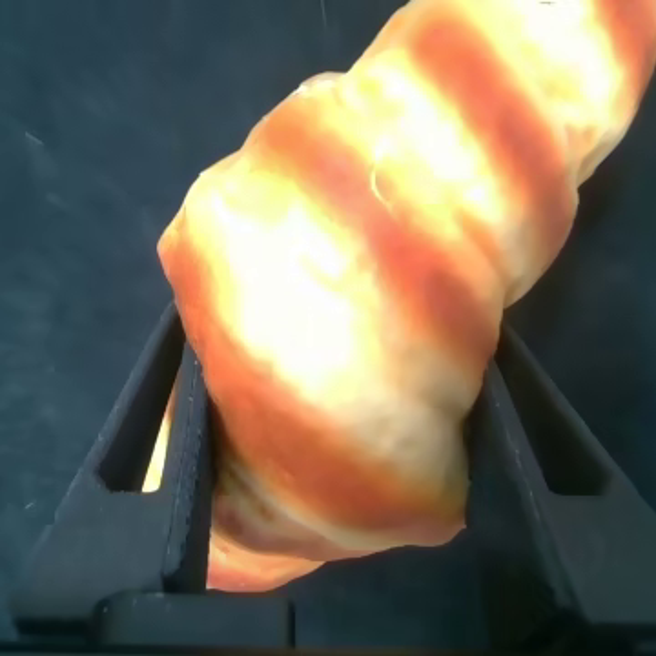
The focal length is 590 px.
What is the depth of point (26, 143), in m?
0.163
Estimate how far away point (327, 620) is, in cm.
19.9
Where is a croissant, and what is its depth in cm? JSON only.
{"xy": [358, 239], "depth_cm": 8.7}
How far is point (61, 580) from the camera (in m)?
0.067
